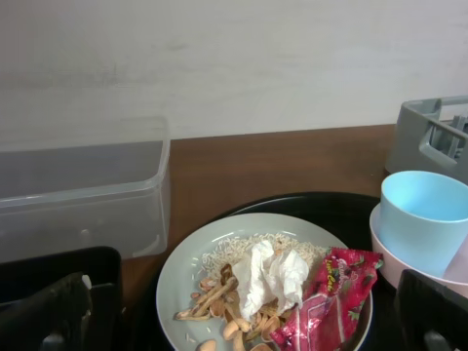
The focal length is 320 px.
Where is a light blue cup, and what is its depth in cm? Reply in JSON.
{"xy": [432, 205], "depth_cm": 30.2}
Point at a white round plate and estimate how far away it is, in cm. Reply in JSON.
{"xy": [178, 281], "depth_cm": 29.5}
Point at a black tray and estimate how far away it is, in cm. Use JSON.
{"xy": [336, 211], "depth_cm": 39.6}
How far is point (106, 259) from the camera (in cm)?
30.1
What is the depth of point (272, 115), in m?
0.620
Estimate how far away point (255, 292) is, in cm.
24.7
